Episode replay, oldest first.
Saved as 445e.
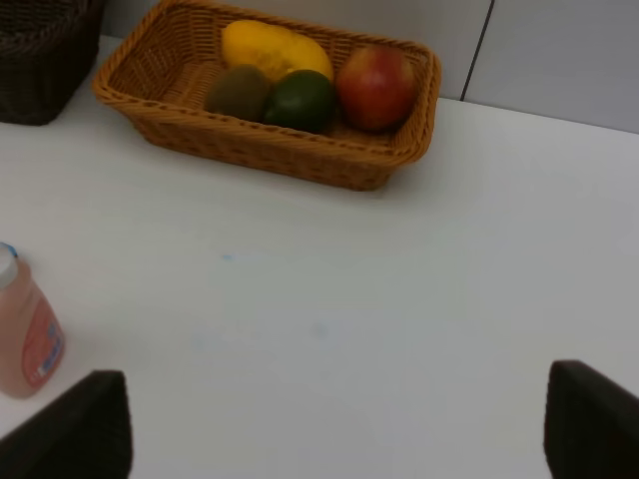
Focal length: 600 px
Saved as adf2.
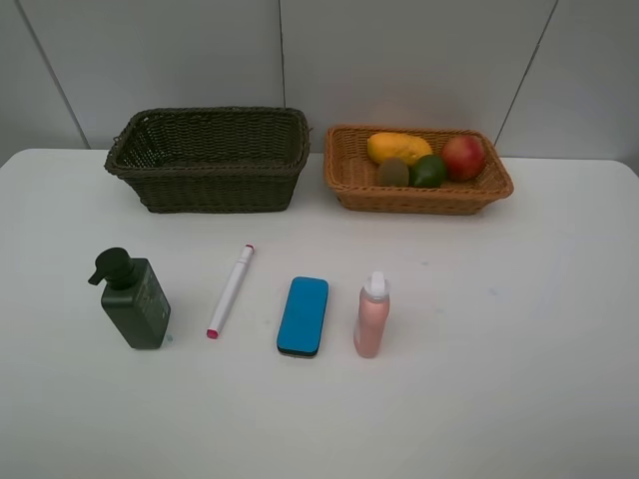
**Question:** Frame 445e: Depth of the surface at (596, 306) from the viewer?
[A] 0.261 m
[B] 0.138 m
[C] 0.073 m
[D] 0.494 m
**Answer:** D

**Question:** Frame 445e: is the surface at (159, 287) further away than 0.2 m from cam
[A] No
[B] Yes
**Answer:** B

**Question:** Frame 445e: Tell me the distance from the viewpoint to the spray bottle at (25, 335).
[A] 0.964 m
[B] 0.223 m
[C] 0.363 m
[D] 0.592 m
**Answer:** C

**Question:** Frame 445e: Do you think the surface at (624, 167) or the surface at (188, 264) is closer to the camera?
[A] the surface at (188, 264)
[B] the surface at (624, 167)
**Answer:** A

